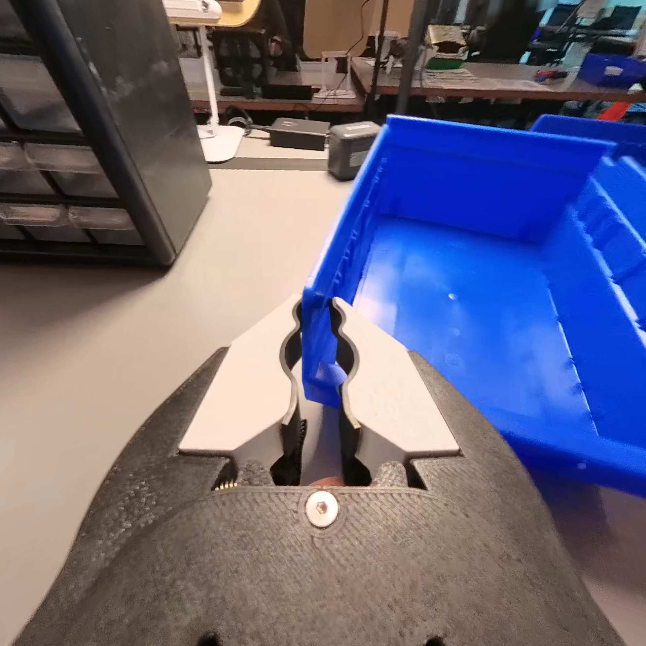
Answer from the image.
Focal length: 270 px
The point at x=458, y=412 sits 7.5 centimeters from the camera.
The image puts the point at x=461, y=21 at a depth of 270.6 centimeters.
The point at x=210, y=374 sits 8.4 centimeters from the camera.
